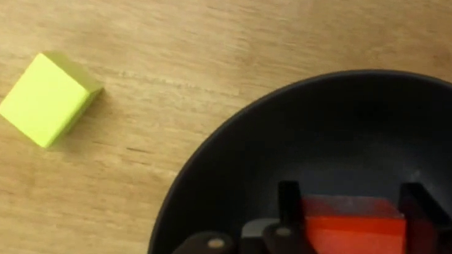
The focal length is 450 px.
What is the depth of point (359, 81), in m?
0.163
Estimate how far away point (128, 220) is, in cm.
23.7
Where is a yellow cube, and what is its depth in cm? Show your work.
Pixel: (55, 90)
Edge pixels: (22, 75), (76, 119)
Apparent span = sqrt((76 - 22)^2 + (119 - 75)^2) = 70 px
True span: about 3.0 cm
Distance from the camera = focal length * true span / apparent span = 450 * 3.0 / 70 = 19.3 cm
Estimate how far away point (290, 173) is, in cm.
22.8
